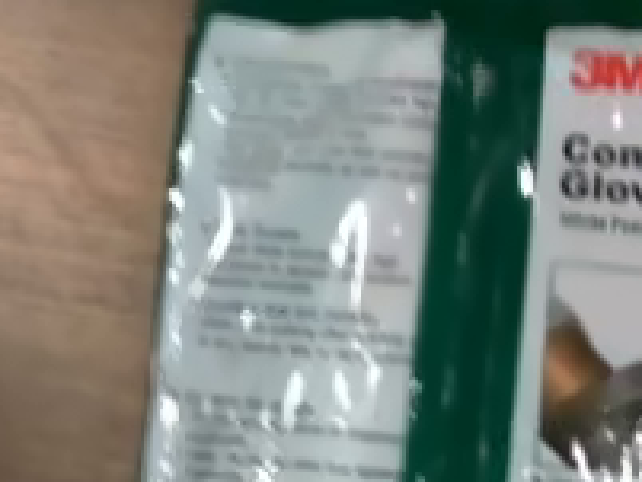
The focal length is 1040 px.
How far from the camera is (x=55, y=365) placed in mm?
224

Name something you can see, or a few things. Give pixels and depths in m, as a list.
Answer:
- packet (487, 349): 0.206 m

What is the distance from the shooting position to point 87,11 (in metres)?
0.24

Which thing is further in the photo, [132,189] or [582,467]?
[132,189]

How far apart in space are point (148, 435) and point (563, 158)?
103 millimetres

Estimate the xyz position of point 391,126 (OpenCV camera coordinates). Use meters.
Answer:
(0.015, -0.024, 0.219)

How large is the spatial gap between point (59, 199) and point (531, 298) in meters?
0.10

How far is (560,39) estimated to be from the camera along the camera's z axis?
21.6 cm

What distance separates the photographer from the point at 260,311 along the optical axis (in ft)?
0.71

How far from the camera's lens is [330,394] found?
0.21 m

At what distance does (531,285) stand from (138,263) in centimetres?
8.3

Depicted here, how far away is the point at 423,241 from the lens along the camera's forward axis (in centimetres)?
21.3

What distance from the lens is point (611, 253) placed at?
206 millimetres

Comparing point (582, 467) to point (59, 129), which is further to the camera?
point (59, 129)

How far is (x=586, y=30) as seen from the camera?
21.5cm

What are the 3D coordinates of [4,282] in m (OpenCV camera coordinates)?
(-0.068, 0.009, 0.229)

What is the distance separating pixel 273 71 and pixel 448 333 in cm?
6.8
